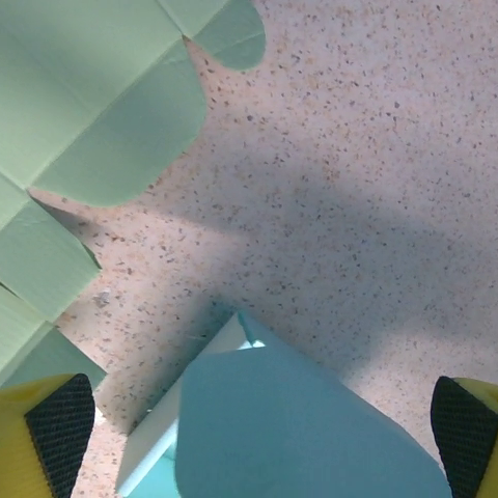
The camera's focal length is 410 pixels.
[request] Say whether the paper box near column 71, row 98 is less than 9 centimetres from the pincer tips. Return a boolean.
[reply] false
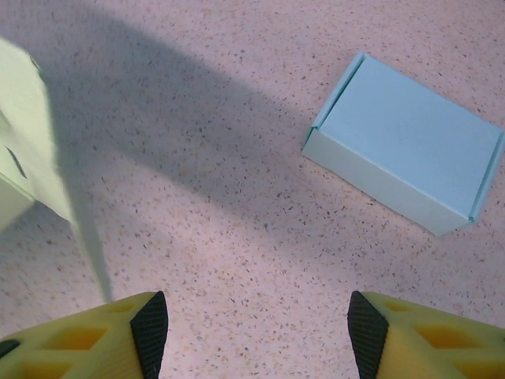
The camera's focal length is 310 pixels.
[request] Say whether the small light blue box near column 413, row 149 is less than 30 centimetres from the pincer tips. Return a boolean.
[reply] true
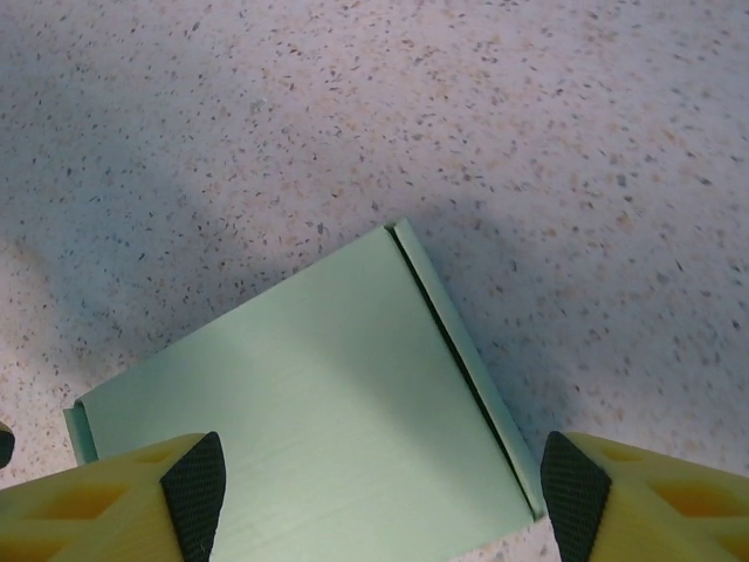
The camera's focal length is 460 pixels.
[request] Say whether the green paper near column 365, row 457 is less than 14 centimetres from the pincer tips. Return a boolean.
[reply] true
